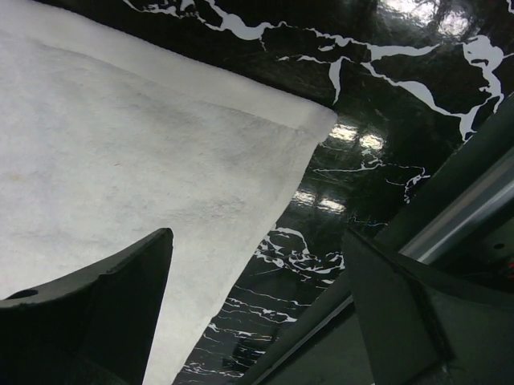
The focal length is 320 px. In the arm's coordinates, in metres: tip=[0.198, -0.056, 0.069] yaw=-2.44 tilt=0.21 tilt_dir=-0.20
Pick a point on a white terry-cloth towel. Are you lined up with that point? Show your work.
White terry-cloth towel: at (131, 138)
Where the gripper would land: (270, 165)
Gap right in the image ~ -0.084 m
Gap up in the image ~ 0.015 m
Image right, in the arm's axes = (cos(yaw), sin(yaw)) = (cos(-2.44), sin(-2.44)) = (-0.764, -0.645)
Image up, in the arm's axes = (-sin(yaw), cos(yaw)) = (0.645, -0.764)
Move = gap right * image right + gap up * image up = -0.084 * (-0.764, -0.645) + 0.015 * (0.645, -0.764) = (0.074, 0.043) m
New position = tip + move = (0.198, -0.056) + (0.074, 0.043) = (0.272, -0.013) m
Distance to move = sqrt(0.074**2 + 0.043**2) = 0.086 m
Lined up (within 0.02 m)? 0.086 >= 0.02, so no
